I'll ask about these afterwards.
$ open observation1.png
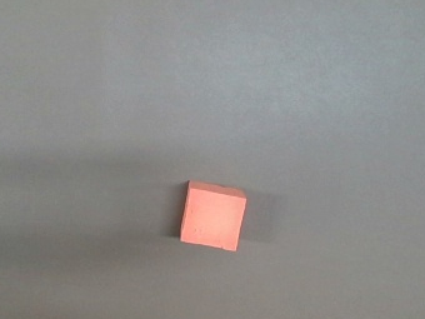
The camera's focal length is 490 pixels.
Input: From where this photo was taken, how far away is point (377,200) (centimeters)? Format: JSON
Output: {"result_cm": 58.2}
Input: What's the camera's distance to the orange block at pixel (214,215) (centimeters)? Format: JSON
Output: {"result_cm": 52.4}
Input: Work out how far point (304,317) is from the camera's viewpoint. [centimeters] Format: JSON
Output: {"result_cm": 59.4}
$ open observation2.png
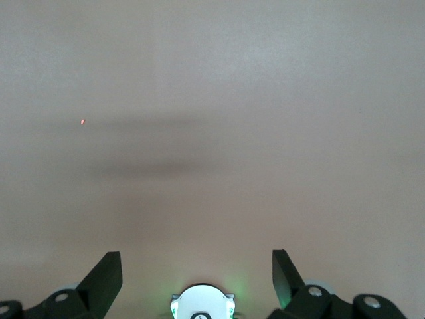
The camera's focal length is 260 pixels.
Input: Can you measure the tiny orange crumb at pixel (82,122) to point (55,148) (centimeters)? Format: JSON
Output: {"result_cm": 10.1}
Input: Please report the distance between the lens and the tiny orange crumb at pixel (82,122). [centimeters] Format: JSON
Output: {"result_cm": 61.0}
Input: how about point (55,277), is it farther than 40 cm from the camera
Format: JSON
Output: {"result": true}
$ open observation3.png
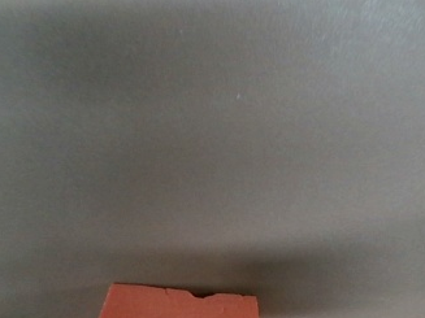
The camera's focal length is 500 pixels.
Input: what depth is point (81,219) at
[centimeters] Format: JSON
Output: {"result_cm": 20.5}
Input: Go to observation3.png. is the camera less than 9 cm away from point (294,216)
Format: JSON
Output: {"result": false}
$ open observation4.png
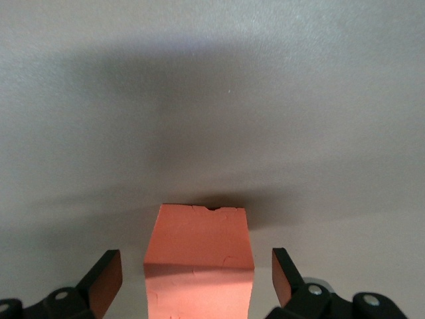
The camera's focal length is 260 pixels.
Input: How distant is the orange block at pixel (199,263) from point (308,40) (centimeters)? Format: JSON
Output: {"result_cm": 13.8}
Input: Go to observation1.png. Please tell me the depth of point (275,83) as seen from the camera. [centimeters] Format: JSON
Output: {"result_cm": 56.6}
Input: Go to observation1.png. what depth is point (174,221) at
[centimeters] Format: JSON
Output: {"result_cm": 58.0}
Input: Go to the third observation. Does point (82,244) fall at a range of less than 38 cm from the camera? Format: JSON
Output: {"result": true}
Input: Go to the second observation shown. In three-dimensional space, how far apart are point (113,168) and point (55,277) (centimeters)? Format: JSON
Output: {"result_cm": 39.9}
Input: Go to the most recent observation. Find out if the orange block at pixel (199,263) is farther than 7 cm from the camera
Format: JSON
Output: {"result": true}
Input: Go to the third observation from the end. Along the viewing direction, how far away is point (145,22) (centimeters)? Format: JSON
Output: {"result_cm": 54.7}
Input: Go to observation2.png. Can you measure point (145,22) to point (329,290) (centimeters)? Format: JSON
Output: {"result_cm": 86.4}
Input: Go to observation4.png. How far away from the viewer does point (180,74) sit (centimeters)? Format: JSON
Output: {"result_cm": 15.5}
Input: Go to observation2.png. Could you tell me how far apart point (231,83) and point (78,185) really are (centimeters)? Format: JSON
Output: {"result_cm": 46.4}
